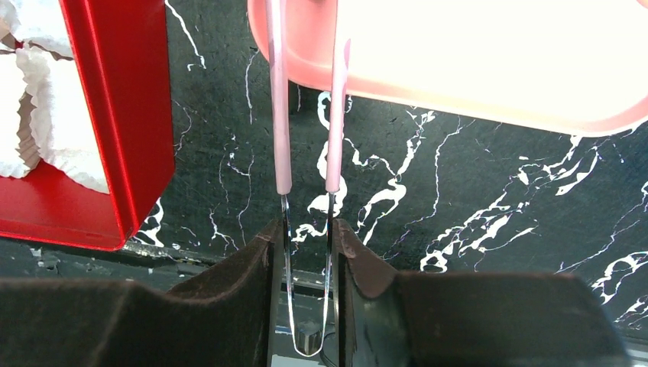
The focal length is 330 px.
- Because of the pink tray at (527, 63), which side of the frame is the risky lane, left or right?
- Right
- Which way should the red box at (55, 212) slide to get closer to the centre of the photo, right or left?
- Right
